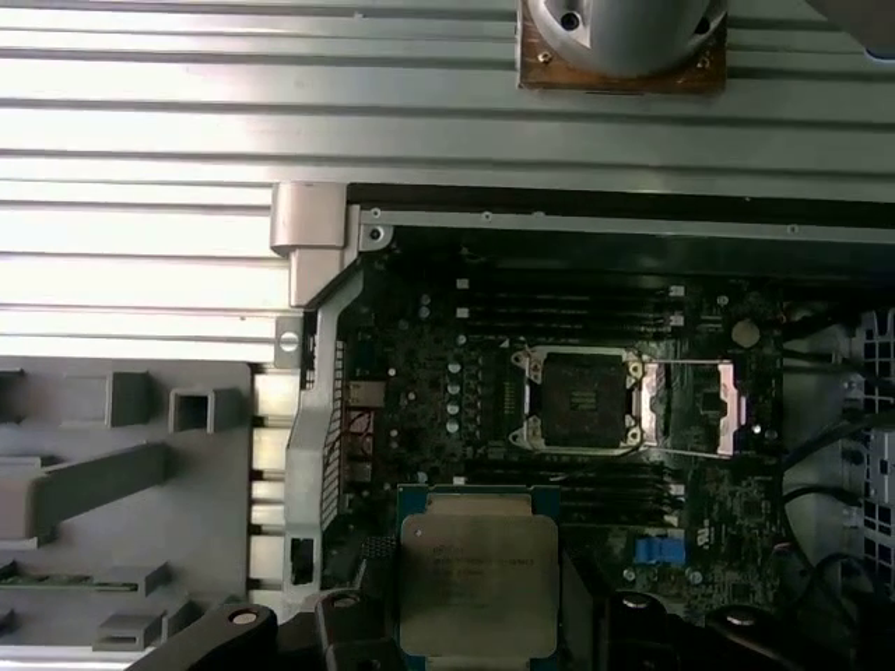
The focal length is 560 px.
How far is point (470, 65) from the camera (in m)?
0.428
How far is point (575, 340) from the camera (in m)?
0.392
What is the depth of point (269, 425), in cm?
41.3
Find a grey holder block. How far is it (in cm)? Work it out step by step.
Pixel: (213, 411)
Edge pixels: (169, 410), (245, 410)
Size in the image = 245 - 169 = 76 px
Real size ~ 5.4 cm
Depth = focal length * real size / size in the image = 560 * 5.4 / 76 = 39.8 cm
